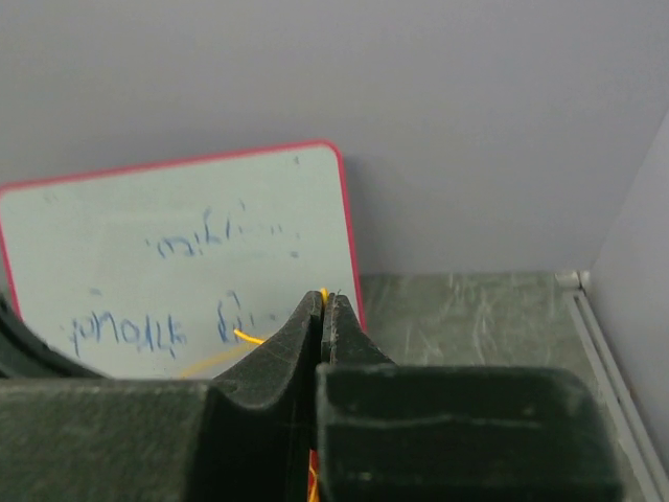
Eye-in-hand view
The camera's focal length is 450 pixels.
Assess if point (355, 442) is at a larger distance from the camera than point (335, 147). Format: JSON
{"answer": false}

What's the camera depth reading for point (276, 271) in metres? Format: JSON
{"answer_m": 0.551}

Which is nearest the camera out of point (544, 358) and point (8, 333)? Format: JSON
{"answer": "point (8, 333)"}

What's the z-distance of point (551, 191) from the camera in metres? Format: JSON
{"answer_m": 0.612}

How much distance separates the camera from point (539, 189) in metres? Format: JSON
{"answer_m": 0.611}

